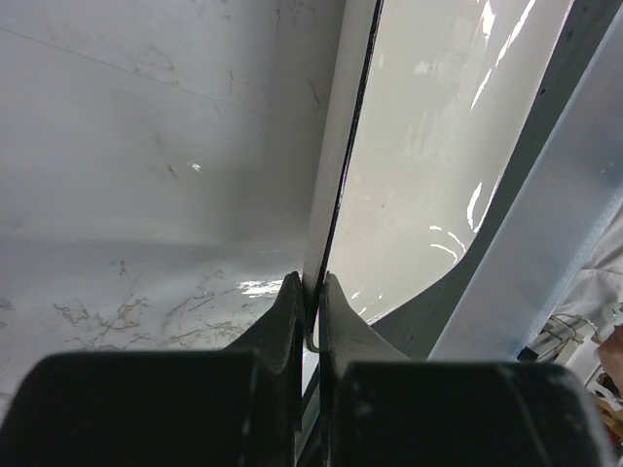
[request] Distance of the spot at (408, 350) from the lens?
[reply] ~0.320 m
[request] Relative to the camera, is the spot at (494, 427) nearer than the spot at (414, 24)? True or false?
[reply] true
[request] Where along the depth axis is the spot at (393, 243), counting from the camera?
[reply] ~0.210 m
